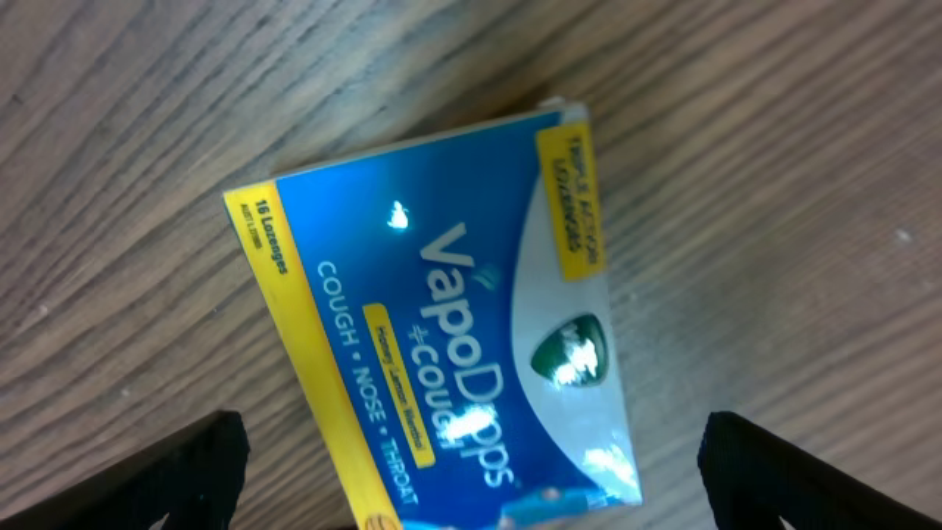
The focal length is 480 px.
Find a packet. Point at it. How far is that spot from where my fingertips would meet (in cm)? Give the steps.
Where the fingertips would meet: pixel (465, 438), depth: about 9.5 cm
Packet: pixel (423, 248), depth: about 10.6 cm
Ahead = object depth - fingertip depth = 10.6 - 9.5 = 1.1 cm
Right of the fingertips: about -0.9 cm
Down from the fingertips: about -3.8 cm
Total distance = sqrt(ahead^2 + right^2 + down^2) = sqrt(1.1^2 + (-0.9)^2 + (-3.8)^2) = 4.1 cm
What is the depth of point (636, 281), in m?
0.144
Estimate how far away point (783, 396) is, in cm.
16.1
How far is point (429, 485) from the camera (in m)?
0.127
